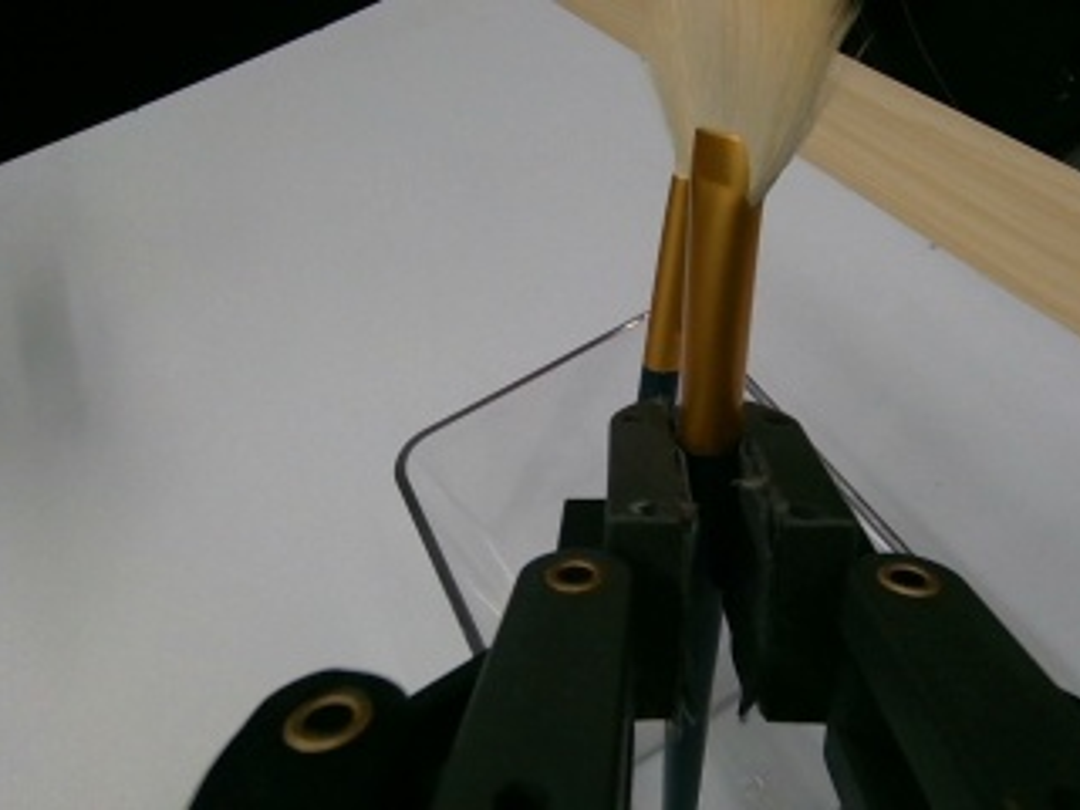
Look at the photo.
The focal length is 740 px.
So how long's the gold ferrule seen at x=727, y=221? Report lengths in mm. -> ~38 millimeters
